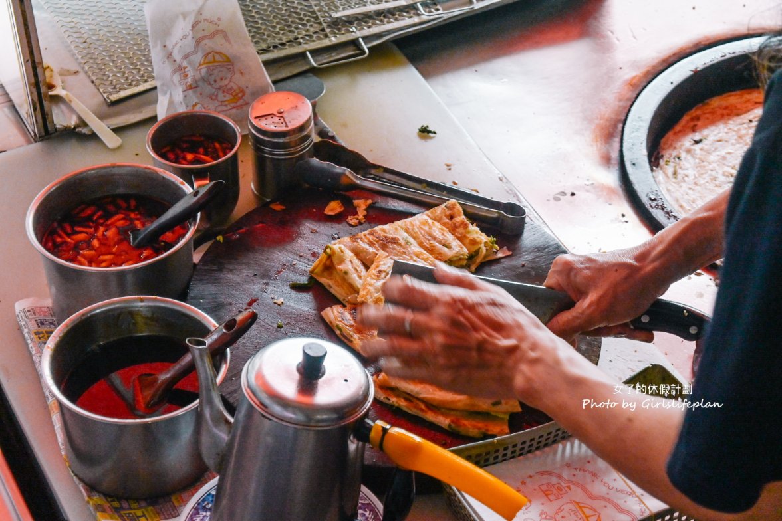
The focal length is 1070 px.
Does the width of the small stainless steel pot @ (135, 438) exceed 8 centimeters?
yes
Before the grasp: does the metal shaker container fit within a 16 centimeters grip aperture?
yes
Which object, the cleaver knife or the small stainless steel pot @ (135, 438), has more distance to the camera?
the cleaver knife
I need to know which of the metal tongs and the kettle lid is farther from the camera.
the metal tongs
